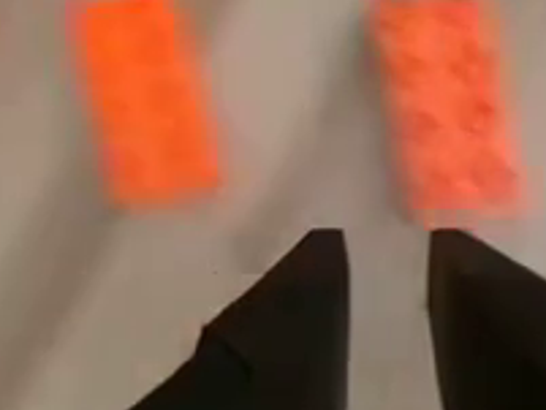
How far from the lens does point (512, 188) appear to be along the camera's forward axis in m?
0.248

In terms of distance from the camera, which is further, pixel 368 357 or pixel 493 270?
pixel 368 357

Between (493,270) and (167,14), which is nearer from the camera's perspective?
(493,270)

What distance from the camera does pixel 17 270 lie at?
27.1 cm

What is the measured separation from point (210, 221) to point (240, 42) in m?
0.056

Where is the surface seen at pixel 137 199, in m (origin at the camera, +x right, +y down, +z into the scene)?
(-0.038, -0.002, 0.248)

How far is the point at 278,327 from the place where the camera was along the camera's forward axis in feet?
0.255

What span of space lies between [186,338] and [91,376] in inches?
1.18

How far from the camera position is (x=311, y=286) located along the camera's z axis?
8.7 centimetres

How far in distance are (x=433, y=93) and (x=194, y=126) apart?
6.9cm

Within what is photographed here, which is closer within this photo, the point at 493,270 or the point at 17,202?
the point at 493,270

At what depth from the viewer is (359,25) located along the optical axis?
0.264 meters

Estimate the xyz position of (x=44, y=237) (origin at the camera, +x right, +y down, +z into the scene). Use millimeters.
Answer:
(-69, 9, 271)

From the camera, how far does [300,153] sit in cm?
26.3

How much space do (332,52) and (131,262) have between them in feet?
0.286

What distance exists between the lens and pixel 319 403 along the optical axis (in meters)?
0.067

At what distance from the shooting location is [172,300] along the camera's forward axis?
263 mm

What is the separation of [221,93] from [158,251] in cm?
5.1

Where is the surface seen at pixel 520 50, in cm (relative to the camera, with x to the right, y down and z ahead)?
(7.4, -4.6, 25.6)

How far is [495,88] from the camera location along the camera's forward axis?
0.249 metres

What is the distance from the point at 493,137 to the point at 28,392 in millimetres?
155
